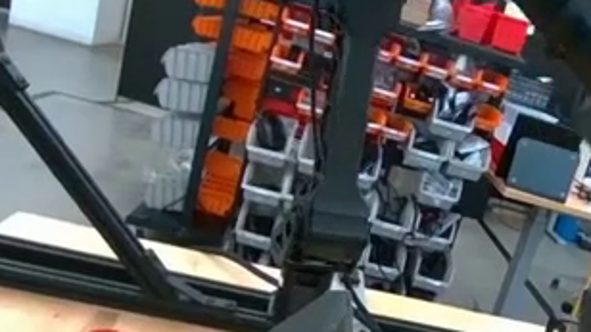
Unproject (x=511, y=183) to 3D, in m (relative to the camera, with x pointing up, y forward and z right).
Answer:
(-0.060, 2.167, 0.784)

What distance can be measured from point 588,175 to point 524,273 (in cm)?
50.9

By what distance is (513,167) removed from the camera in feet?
7.080

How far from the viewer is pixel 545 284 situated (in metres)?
3.315

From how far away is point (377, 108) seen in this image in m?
2.298

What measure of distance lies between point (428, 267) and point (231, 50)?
118.7cm

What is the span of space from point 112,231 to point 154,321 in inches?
3.93

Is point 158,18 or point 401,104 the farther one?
point 158,18

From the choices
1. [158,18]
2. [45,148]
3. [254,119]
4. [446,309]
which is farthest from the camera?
[158,18]

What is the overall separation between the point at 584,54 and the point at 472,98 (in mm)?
1936

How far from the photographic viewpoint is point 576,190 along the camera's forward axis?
2308 millimetres

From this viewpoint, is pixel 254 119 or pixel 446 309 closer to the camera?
pixel 446 309

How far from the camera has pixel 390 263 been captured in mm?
2355

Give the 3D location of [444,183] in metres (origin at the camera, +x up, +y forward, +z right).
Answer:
(-0.063, 2.254, 0.554)

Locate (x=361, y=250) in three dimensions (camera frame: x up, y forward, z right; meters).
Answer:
(-0.088, 0.642, 0.070)

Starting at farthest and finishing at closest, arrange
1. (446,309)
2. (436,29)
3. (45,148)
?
1. (436,29)
2. (446,309)
3. (45,148)

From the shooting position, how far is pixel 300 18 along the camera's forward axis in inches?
89.29

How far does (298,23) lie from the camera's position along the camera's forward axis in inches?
88.33

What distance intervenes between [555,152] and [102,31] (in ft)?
13.802

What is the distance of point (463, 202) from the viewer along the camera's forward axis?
2.296 meters

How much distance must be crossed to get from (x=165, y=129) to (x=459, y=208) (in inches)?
53.56

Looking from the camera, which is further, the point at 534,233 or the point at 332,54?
the point at 534,233

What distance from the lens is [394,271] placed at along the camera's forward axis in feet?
7.601
